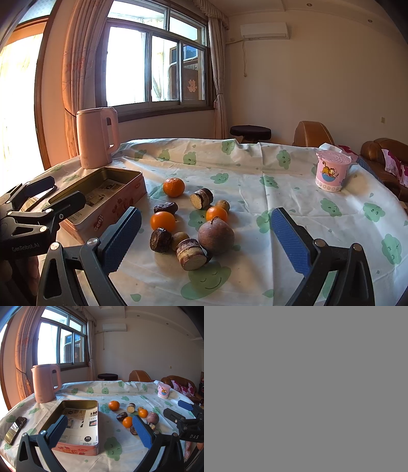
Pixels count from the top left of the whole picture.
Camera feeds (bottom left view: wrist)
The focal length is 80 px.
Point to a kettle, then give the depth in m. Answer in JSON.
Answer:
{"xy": [44, 382], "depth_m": 0.343}

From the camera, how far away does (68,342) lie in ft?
4.790

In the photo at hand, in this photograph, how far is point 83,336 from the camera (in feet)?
6.167

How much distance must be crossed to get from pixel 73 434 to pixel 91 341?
97.30 inches

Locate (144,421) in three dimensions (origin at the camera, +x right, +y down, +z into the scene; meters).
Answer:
(0.160, 0.099, 0.235)

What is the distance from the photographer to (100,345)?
2319mm

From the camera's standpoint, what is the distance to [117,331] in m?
1.970

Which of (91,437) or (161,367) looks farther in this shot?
(161,367)

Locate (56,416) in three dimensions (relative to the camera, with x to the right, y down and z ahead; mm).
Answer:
(-154, 80, 236)

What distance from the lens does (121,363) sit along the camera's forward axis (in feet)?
7.748

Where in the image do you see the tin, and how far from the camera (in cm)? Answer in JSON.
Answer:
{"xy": [76, 421], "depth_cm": 25.2}

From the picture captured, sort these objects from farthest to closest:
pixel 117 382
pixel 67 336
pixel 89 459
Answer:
pixel 67 336, pixel 117 382, pixel 89 459

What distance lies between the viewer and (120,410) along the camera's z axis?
311 mm

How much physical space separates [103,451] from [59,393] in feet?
1.453

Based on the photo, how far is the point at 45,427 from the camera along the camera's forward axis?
0.161 m

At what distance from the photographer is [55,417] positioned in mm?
228

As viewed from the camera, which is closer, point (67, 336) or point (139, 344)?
point (67, 336)

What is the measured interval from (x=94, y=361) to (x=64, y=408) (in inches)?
96.64

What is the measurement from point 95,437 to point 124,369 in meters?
2.535
